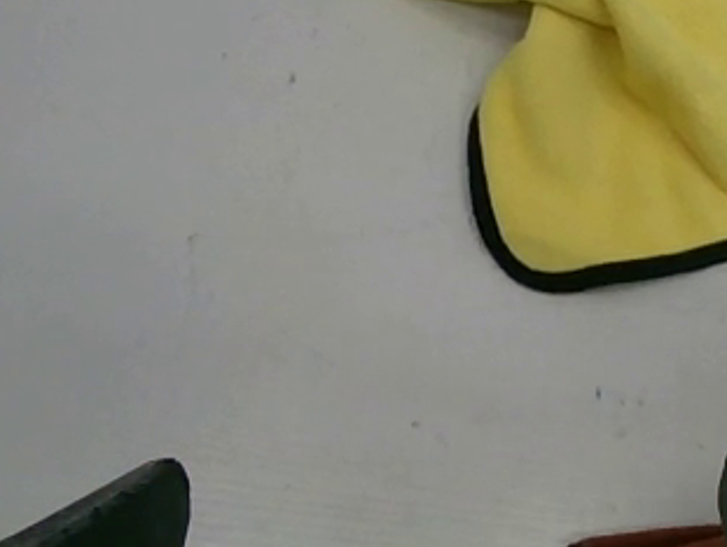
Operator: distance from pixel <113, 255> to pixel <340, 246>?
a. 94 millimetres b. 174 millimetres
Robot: a
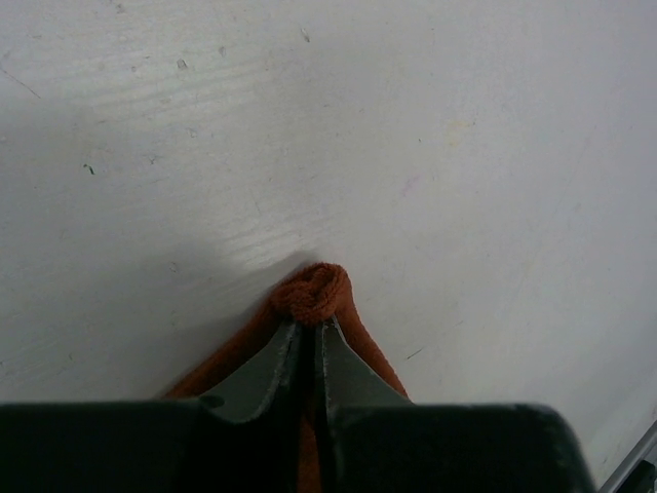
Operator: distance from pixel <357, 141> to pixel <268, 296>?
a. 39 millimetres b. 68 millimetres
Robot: b
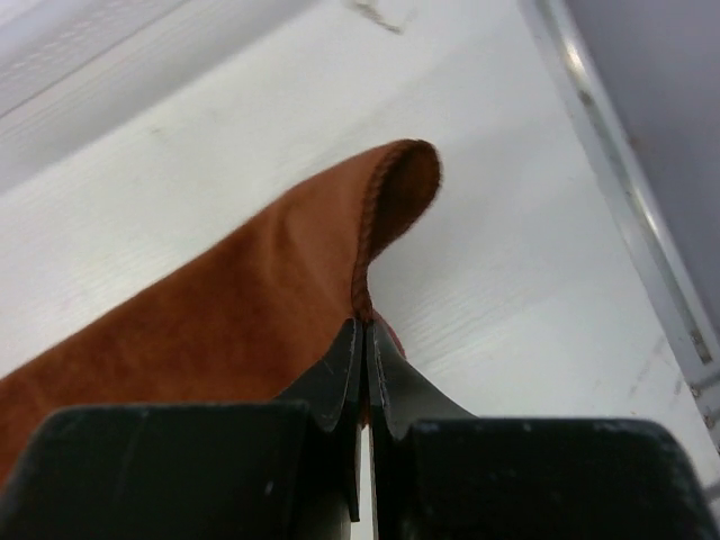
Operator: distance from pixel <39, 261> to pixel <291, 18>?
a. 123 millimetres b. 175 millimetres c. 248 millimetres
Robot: c
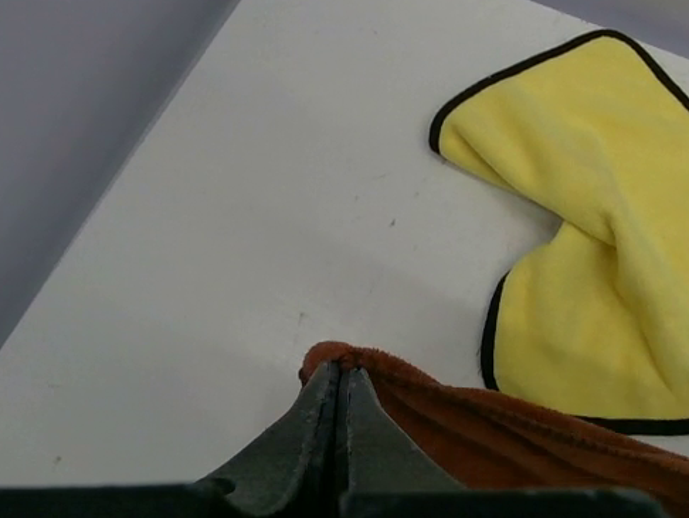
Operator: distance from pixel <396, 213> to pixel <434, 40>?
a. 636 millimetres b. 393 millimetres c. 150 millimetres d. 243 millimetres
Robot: c
